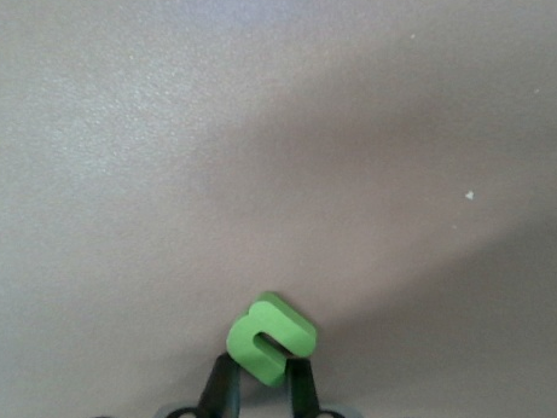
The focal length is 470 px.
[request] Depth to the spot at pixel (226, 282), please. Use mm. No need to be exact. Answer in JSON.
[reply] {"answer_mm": 153}
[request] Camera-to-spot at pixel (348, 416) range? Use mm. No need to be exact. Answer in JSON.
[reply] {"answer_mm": 153}
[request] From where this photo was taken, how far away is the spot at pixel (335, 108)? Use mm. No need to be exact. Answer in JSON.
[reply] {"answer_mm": 138}
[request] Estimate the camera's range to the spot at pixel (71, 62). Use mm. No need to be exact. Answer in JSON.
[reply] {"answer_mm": 144}
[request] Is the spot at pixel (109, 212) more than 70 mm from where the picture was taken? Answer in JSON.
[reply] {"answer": true}
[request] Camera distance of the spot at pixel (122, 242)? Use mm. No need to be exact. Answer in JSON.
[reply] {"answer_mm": 154}
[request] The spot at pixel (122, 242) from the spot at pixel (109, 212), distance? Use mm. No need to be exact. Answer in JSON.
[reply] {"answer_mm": 11}
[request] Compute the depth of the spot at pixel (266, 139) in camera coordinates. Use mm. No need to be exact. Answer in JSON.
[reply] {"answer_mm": 142}
